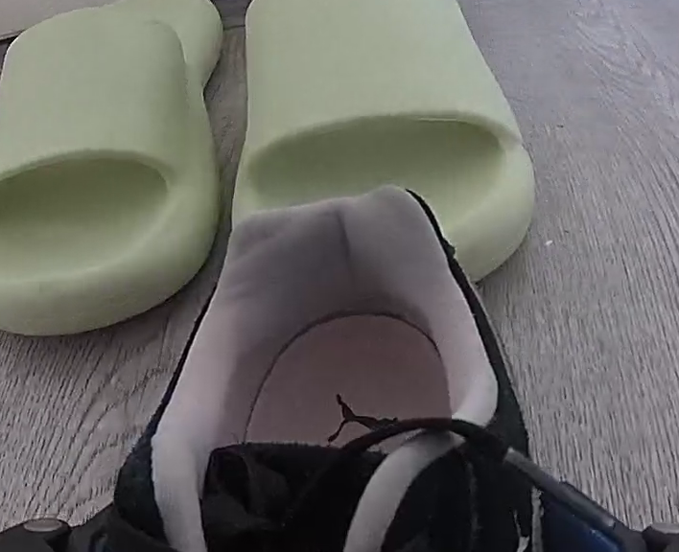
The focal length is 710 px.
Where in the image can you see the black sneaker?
(349, 441)

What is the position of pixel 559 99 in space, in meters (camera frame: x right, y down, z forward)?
(0.104, -0.085, 0.325)

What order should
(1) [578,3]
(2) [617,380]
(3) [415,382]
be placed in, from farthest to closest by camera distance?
1. (1) [578,3]
2. (2) [617,380]
3. (3) [415,382]

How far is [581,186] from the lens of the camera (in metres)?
0.28

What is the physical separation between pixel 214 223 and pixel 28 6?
0.945 ft

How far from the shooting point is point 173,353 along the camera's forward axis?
0.804 ft

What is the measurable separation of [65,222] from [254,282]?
0.13 m

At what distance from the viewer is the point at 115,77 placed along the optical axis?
26.8 cm

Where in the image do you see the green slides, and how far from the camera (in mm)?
[152,104], 263 mm

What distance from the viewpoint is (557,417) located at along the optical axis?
0.683 feet

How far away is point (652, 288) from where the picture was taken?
237 millimetres

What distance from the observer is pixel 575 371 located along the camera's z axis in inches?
8.61

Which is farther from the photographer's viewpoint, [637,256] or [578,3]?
[578,3]

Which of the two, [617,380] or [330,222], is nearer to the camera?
[330,222]

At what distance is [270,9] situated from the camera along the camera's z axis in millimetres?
280

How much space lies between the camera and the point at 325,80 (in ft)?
0.80

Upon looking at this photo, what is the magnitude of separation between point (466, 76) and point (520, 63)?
11.8 centimetres

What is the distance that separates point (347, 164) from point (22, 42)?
17.0 centimetres

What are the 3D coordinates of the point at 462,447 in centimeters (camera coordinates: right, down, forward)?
(2.1, 2.9, 11.7)
